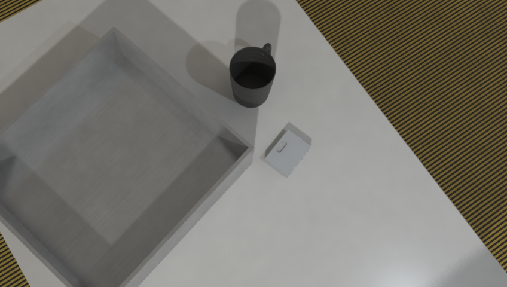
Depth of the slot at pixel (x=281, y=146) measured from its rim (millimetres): 3 mm
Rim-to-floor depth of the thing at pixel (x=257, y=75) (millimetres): 88 mm
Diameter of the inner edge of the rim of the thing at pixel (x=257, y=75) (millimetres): 68 mm
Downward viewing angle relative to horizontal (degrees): 73°
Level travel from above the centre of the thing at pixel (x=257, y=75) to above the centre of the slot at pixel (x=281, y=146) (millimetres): 111 mm
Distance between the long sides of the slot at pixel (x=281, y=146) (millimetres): 8 mm
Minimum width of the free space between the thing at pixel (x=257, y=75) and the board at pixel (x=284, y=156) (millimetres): 60 mm
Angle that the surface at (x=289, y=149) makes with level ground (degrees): 0°
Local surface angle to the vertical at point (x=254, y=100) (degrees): 4°
